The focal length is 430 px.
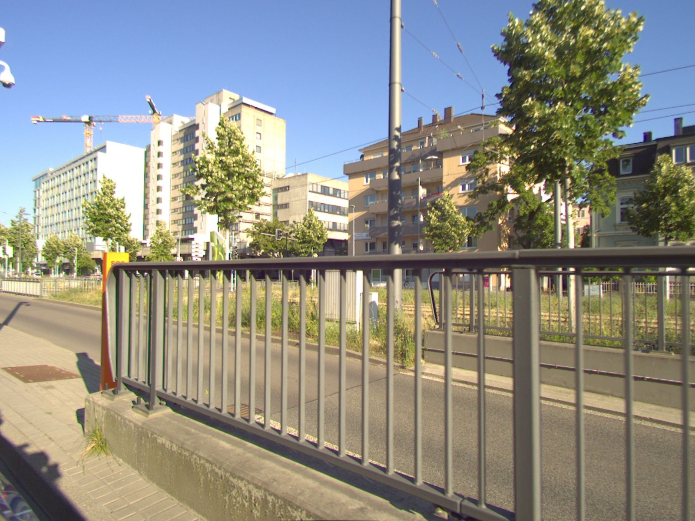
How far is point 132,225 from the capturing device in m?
21.4

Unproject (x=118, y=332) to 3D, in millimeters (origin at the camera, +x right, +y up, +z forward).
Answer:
(-5478, -1674, 10175)

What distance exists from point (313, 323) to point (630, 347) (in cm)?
594

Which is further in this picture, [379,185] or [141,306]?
[379,185]

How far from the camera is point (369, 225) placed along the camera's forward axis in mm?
53032

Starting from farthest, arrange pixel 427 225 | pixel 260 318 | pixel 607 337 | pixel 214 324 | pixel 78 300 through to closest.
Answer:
pixel 427 225, pixel 78 300, pixel 214 324, pixel 260 318, pixel 607 337

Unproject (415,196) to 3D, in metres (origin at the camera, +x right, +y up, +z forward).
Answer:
(7.55, 6.99, 48.87)

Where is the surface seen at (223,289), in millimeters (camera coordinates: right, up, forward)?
(-3995, -911, 13801)

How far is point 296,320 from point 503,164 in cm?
3354

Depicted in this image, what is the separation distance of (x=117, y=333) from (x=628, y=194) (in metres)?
38.8

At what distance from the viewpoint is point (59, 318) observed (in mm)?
12931

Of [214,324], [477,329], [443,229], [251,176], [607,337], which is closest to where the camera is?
[607,337]

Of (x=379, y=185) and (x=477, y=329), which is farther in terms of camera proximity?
(x=379, y=185)

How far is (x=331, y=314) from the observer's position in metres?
9.43

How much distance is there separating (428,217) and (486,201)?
23.8 feet

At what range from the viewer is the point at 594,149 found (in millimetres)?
8007

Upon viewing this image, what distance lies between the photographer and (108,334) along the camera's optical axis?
9888 millimetres

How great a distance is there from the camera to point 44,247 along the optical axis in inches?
3035

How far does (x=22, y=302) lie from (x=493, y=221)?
3655cm

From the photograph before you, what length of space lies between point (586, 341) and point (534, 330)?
4.86 ft

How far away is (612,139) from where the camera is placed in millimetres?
7469

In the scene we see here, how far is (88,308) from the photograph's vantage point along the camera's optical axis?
1563cm

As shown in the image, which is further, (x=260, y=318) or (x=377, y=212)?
(x=377, y=212)
